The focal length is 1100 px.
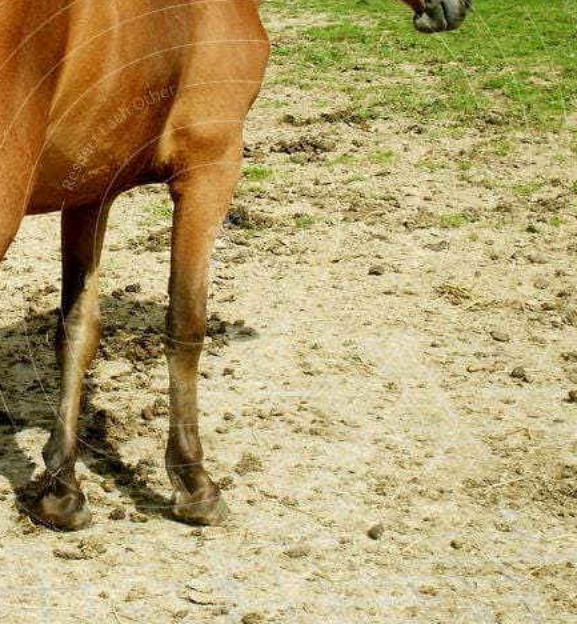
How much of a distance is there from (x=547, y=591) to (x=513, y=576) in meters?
0.15

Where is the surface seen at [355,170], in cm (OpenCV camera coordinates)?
(57, -123, 956)

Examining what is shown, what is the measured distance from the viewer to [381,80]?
11.9 meters

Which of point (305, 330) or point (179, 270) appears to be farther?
point (305, 330)

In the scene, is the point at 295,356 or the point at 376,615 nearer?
the point at 376,615

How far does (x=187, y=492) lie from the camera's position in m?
4.79

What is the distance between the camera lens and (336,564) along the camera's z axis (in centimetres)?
443

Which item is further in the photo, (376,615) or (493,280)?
(493,280)

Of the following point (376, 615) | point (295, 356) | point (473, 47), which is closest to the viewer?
point (376, 615)

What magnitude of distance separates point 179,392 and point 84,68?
1.80 meters

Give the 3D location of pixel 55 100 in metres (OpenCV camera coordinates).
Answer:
(-0.75, -0.68, 3.49)

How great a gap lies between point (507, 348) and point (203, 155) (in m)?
2.74

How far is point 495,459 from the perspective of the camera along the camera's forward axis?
5.38 meters

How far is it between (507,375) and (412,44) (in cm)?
809

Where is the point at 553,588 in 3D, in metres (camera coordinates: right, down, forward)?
(1.01, 1.06, 4.33)

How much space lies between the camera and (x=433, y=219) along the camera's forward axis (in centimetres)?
852

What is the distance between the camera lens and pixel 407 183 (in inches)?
365

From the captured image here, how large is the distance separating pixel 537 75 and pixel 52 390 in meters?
7.66

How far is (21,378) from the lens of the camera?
240 inches

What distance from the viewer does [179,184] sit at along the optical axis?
15.2 ft

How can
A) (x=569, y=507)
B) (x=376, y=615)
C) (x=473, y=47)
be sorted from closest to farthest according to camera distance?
(x=376, y=615)
(x=569, y=507)
(x=473, y=47)

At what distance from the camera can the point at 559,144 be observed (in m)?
10.0

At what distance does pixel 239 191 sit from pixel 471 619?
551 centimetres
